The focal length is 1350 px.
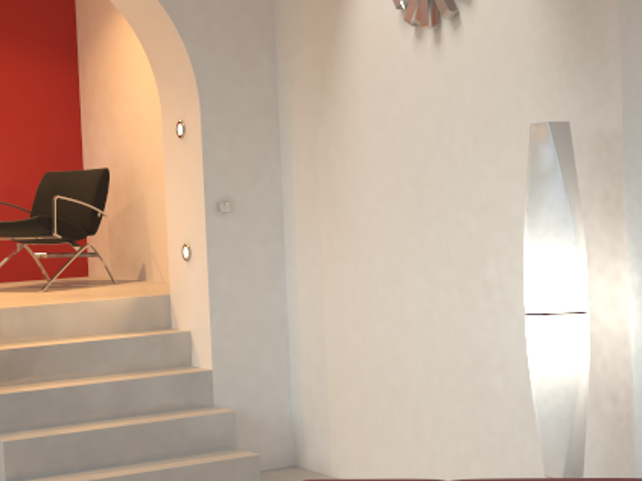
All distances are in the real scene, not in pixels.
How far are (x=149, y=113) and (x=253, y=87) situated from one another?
1.75 meters

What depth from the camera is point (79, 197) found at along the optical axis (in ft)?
30.0

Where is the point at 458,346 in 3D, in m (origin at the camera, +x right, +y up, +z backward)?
(0.64, -0.50, -6.39)

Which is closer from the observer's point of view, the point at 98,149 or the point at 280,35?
the point at 280,35

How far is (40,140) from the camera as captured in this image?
10058 mm

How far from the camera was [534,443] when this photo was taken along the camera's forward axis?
5965 millimetres

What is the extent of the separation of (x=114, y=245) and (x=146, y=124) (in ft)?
3.52

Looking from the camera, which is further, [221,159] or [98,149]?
[98,149]

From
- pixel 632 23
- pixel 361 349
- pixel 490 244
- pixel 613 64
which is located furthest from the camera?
pixel 361 349

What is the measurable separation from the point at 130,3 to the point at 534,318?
11.3 ft

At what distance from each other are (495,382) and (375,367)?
3.18 ft

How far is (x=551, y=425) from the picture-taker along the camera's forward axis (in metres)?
5.22

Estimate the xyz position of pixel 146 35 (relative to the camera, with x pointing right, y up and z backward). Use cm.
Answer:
(-100, 117, -766)

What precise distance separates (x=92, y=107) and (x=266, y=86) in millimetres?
2777

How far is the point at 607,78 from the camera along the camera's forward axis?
5.46m

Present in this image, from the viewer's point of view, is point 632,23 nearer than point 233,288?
Yes

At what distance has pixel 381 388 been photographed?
22.8 feet

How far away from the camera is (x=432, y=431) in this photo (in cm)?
660

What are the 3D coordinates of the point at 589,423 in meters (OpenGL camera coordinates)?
(1.11, -0.76, -5.66)

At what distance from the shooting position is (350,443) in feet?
23.7

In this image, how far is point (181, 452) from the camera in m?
7.10

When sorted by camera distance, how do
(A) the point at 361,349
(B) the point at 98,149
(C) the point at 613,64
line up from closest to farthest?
(C) the point at 613,64, (A) the point at 361,349, (B) the point at 98,149

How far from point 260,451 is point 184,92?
81.6 inches
